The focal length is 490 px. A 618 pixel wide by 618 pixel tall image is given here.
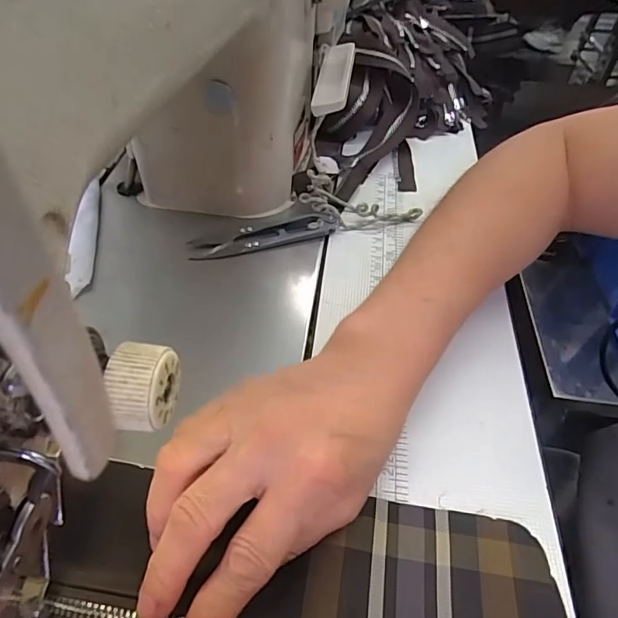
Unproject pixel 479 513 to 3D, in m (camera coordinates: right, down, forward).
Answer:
(0.077, 0.092, 0.219)

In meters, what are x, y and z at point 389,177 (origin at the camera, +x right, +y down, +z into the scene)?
(0.067, -0.109, 0.402)

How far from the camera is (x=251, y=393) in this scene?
0.20 meters

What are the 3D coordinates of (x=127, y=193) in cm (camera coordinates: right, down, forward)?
(-13.7, -8.7, 36.7)

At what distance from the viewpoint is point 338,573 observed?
0.20 metres

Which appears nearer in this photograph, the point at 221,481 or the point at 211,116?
the point at 221,481

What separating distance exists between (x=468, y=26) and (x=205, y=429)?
2.148ft

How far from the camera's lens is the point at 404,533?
212 mm

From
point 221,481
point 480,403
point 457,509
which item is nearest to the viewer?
point 221,481

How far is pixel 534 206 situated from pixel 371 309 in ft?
0.38

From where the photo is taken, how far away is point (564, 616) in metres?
0.19

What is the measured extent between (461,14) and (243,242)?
1.654ft

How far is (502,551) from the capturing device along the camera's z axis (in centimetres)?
20.8

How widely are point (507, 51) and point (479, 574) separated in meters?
0.69

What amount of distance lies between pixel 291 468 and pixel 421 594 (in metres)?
0.08

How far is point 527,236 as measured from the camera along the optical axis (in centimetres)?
27.7

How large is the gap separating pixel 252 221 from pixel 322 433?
0.673 feet

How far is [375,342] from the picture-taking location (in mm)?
230

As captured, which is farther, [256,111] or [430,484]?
[256,111]

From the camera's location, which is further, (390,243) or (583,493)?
(390,243)

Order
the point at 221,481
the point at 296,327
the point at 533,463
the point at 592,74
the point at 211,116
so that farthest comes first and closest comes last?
the point at 592,74 → the point at 296,327 → the point at 211,116 → the point at 533,463 → the point at 221,481

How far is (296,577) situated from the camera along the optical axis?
194mm

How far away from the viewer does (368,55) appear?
0.46m
